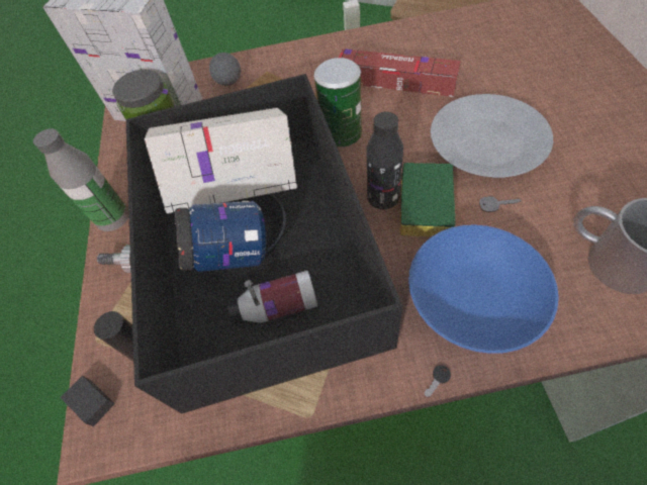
Q: Camera distance of the key at [438, 379]?
[a] 1.086 m [b] 0.495 m [c] 5.221 m [d] 2.381 m
A: b
Q: Depth order question: does the spot at pixel [505, 250] come after the spot at pixel [67, 317] going away from the camera?
[a] No [b] Yes
A: a
Q: Compute the depth of the ball at [224, 69] in camera coordinates.
[a] 0.510 m [b] 0.776 m
A: b
Q: I want to know how far the plate at [491, 135] is from the camera.
[a] 0.423 m [b] 0.686 m
A: b
Q: Depth of the box at [405, 72] from the viewer?
[a] 1.076 m [b] 0.735 m
A: b
Q: the depth at the spot at pixel [507, 357]?
[a] 0.504 m [b] 0.248 m
A: a
Q: What's the distance to the spot at pixel [317, 221] from the camera position?
[a] 1.293 m [b] 0.629 m [c] 0.306 m
A: b
Q: How much more distant from the viewpoint is the spot at pixel [389, 91] than the spot at pixel [533, 332]?
[a] 0.438 m [b] 0.287 m [c] 0.188 m [d] 0.668 m
A: b
